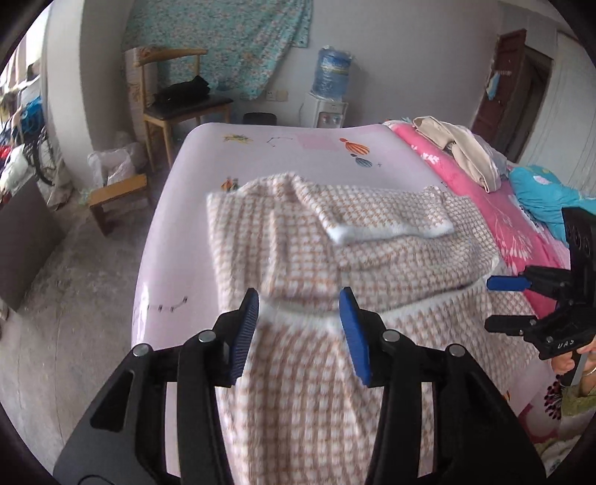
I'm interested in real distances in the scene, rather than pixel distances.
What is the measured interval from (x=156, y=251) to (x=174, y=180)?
0.162 meters

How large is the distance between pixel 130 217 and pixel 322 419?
44.28 inches

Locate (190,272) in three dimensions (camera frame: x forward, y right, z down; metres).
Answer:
(0.237, -0.123, 0.039)

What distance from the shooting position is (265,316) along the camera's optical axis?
0.613 ft

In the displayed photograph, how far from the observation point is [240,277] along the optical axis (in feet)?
0.718

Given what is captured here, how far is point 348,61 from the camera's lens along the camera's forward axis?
123.2 centimetres

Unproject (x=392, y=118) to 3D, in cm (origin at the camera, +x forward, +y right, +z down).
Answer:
(186.4, 91.7, -115.7)

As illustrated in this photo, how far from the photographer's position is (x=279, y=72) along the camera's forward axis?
54.79 inches

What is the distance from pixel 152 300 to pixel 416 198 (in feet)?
1.355

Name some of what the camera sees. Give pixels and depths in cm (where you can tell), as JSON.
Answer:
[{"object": "dark brown door", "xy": [510, 86]}, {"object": "bed", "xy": [178, 231], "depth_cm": 27.4}, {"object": "dark seat", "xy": [180, 109], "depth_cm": 82.0}, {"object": "wall", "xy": [335, 25]}, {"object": "pink floral blanket", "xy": [495, 208]}, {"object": "blue bottle", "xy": [330, 89], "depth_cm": 139.5}]

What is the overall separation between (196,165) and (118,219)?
32.72 inches

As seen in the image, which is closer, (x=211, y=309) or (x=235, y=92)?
(x=211, y=309)

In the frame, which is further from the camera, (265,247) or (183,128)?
(183,128)

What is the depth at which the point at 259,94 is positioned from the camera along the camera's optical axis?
1.419m

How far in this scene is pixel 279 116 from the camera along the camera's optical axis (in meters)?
1.658

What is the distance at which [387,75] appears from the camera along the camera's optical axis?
1.514 meters

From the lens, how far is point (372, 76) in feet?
4.947

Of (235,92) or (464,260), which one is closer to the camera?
(464,260)
